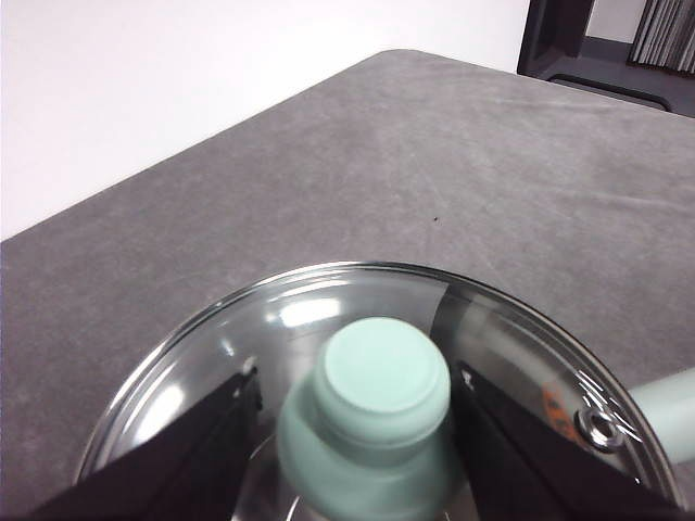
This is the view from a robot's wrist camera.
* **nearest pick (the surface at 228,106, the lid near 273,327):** The lid near 273,327.
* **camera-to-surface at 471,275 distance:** 40cm.
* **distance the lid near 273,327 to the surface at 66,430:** 20cm.
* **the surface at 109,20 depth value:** 44cm.
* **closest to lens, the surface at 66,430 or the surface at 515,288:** The surface at 66,430.
